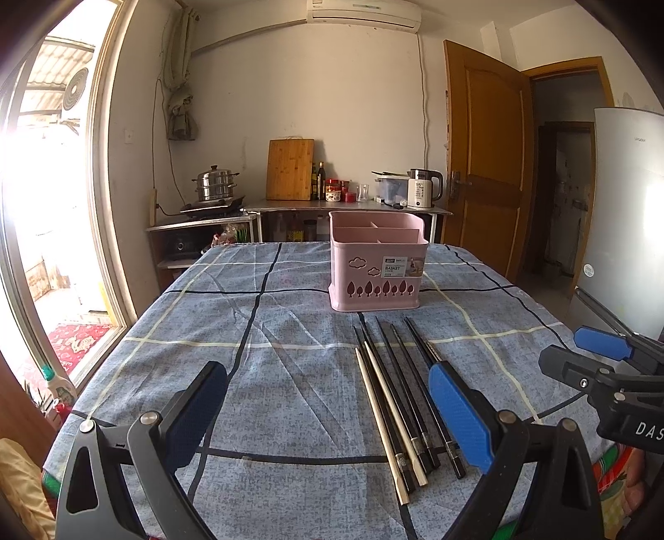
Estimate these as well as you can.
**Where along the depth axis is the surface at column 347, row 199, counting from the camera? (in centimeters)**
Approximately 160.7 centimeters

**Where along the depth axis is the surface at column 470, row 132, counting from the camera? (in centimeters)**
Approximately 119.8 centimeters

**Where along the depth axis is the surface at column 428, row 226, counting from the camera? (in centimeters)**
Approximately 147.6 centimeters

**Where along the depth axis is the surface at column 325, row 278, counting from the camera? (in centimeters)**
Approximately 49.9 centimeters

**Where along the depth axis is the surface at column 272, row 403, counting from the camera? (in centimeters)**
Approximately 23.5 centimeters

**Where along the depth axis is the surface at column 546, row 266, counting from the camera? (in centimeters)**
Approximately 248.0 centimeters

